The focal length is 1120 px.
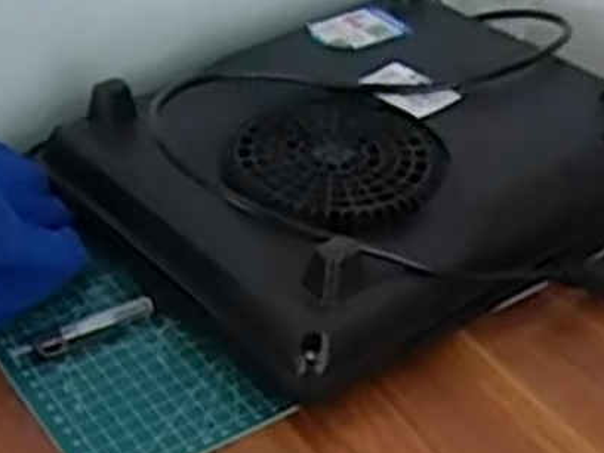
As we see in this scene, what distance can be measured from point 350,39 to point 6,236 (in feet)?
0.960

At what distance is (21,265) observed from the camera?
2.021 feet

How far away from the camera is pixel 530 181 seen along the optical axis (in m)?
0.673

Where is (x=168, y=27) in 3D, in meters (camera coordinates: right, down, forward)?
(-0.103, -0.154, 0.861)

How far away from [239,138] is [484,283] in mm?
165

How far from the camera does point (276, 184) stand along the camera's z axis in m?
0.640

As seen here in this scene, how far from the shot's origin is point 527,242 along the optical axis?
656 millimetres

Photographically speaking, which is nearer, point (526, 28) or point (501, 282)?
point (501, 282)

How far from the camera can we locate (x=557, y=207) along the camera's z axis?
0.677 metres

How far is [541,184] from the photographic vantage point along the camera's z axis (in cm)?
67.6

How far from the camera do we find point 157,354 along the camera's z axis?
2.008ft

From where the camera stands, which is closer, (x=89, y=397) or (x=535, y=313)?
(x=89, y=397)

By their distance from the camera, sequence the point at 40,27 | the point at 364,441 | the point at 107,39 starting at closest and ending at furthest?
the point at 364,441 < the point at 40,27 < the point at 107,39

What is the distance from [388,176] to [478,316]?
9.2 centimetres

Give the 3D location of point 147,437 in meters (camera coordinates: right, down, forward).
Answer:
(-0.078, 0.106, 0.560)

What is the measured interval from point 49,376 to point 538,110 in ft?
1.128

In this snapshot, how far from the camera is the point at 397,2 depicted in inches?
33.09

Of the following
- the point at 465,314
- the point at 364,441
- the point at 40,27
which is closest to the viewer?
the point at 364,441

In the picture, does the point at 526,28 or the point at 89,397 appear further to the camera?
the point at 526,28

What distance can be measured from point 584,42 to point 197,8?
0.946 ft

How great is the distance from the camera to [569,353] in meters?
0.630

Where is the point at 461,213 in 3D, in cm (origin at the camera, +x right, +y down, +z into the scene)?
(8.8, -0.7, 64.2)

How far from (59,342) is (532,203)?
281 mm
